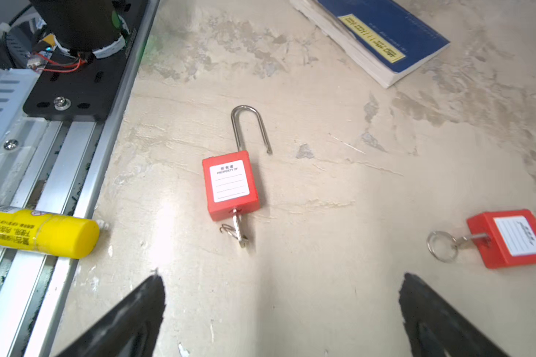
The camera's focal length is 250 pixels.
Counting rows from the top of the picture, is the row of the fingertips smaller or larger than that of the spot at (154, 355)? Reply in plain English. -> The row number is smaller for the fingertips.
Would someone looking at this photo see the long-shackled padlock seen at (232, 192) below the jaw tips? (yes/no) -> No.
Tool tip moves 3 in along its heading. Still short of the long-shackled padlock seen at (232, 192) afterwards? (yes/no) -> Yes.
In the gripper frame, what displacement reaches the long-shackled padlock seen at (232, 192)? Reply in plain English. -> The hand-frame displacement from the fingertips to the long-shackled padlock seen at (232, 192) is 3.7 cm left, 2.5 cm down and 9.7 cm forward.
